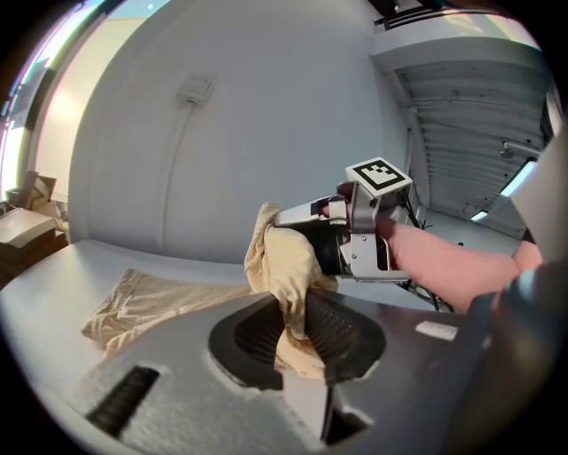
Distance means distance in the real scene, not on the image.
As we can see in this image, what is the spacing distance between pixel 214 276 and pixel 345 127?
2.879 ft

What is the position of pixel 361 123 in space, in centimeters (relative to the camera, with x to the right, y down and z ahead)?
(46.6, -64.2, 65.2)

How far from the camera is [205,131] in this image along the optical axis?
320mm

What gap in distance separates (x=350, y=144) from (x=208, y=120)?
691 millimetres

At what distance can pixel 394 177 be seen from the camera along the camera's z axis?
13.6 cm

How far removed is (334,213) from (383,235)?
66 millimetres

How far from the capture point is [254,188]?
0.451 m

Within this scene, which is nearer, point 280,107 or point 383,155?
point 280,107

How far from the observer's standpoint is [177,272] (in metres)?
0.272

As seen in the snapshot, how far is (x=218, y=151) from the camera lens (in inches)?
14.15

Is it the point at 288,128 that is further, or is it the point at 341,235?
the point at 288,128

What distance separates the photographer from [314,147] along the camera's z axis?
1.733ft

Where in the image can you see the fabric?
(288, 275)

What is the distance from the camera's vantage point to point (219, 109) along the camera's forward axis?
316 mm

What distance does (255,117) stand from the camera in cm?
37.8

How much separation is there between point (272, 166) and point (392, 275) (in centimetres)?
46.9

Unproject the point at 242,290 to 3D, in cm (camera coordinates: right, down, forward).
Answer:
(-10.5, 15.1, 29.4)

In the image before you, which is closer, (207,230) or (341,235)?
(341,235)
